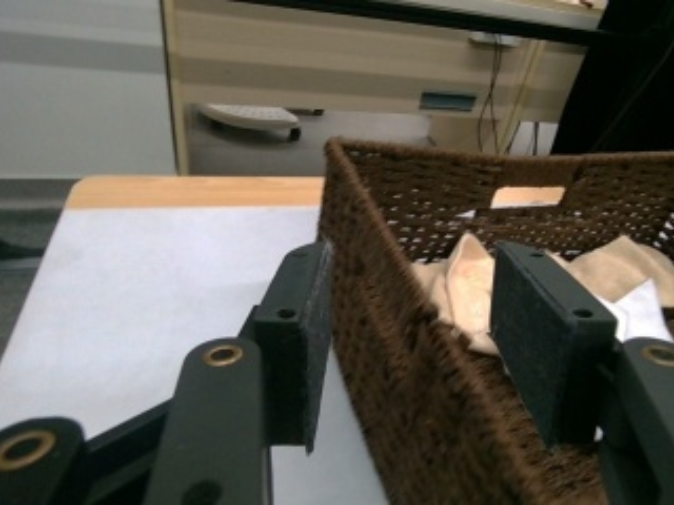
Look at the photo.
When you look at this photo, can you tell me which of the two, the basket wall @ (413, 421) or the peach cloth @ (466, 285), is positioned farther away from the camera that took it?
peach cloth

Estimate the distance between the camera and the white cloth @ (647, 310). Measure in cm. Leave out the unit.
34.8

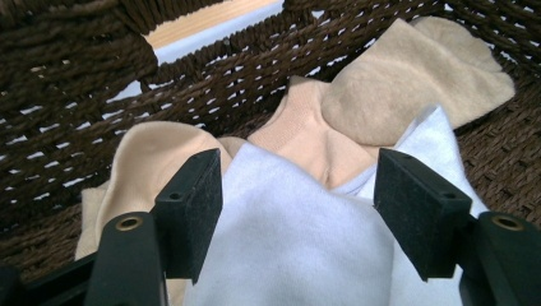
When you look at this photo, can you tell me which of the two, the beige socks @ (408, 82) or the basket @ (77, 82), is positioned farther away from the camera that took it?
beige socks

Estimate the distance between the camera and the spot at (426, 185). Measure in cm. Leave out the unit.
7.4

